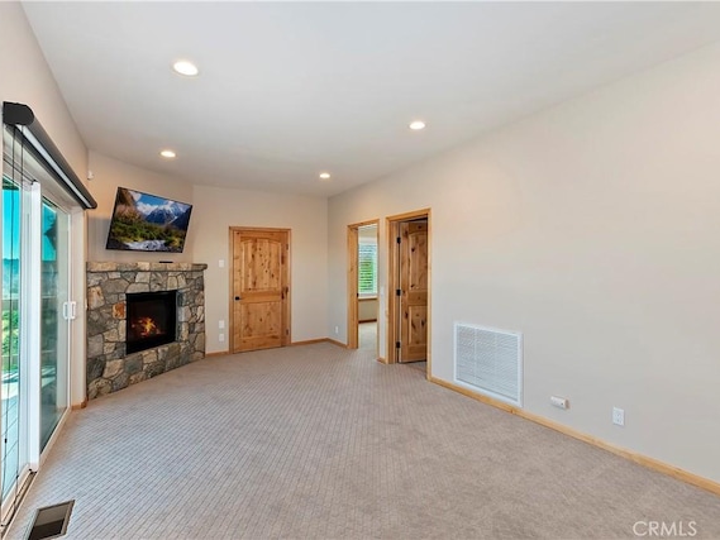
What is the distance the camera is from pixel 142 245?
4604 mm

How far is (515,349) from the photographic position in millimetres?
3346

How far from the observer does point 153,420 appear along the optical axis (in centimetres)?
336

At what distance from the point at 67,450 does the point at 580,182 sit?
171 inches

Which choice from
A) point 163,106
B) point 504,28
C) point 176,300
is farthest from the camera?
point 176,300

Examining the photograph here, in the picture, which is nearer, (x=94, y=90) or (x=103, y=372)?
(x=94, y=90)

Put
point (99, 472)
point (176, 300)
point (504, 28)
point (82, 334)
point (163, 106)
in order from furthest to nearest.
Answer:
point (176, 300), point (82, 334), point (163, 106), point (99, 472), point (504, 28)

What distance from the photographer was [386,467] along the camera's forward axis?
2.51 meters

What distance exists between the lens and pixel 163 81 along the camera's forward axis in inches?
102

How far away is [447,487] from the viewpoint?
2.27 m

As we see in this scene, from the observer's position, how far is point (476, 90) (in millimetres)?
2679

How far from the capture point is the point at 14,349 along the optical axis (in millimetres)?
2247

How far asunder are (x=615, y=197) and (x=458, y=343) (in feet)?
6.67

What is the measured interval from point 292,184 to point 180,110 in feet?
8.52

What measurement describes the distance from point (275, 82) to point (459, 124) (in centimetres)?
165

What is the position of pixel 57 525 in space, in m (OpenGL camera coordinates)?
(-1.58, -1.34, -2.01)

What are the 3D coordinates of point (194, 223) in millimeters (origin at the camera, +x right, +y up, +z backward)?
(-2438, 690, -5603)

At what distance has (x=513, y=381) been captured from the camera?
3373mm

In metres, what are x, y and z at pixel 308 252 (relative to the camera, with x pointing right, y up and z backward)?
(-0.90, 0.31, -6.56)

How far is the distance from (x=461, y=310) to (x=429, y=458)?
5.60ft

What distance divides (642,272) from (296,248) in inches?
196

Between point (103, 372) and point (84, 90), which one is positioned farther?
point (103, 372)
